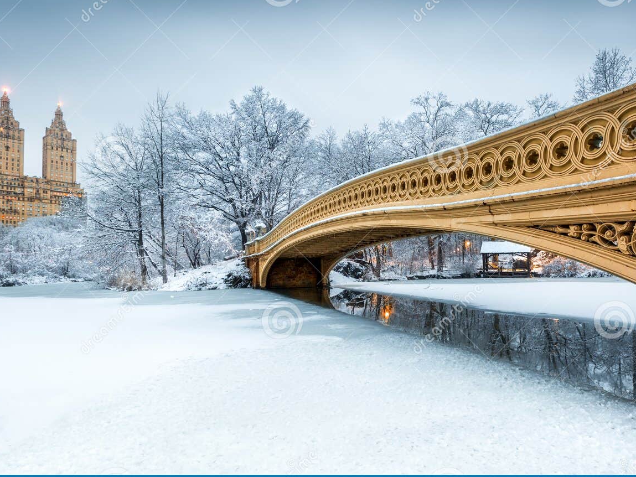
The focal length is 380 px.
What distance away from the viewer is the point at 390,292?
54.5 feet

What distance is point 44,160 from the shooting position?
237ft

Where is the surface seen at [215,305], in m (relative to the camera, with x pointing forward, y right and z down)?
(11.51, -2.93, 1.98)

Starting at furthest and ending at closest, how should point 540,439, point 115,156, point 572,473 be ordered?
point 115,156, point 540,439, point 572,473

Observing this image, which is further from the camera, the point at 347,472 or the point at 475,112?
the point at 475,112

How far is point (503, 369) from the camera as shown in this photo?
14.7 feet

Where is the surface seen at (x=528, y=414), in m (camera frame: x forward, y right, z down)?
(3.05, 1.83, 1.54)

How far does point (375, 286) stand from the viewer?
20203 millimetres

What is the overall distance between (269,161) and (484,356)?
2040cm

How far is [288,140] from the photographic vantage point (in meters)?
24.6

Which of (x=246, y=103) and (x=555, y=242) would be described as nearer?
(x=555, y=242)

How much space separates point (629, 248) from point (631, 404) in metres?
1.50

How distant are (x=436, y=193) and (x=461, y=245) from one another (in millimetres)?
28965

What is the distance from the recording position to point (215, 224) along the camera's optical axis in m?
22.9

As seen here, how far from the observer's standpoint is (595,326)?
7322 mm

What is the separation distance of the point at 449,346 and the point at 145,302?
10.0m

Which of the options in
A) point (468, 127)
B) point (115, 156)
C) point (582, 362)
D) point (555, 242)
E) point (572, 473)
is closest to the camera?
point (572, 473)

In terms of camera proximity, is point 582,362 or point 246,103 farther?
point 246,103

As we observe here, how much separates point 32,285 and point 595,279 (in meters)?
33.6

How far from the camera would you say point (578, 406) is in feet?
10.4

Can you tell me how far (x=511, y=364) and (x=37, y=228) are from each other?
44.2 meters

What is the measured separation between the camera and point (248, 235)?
23265 millimetres
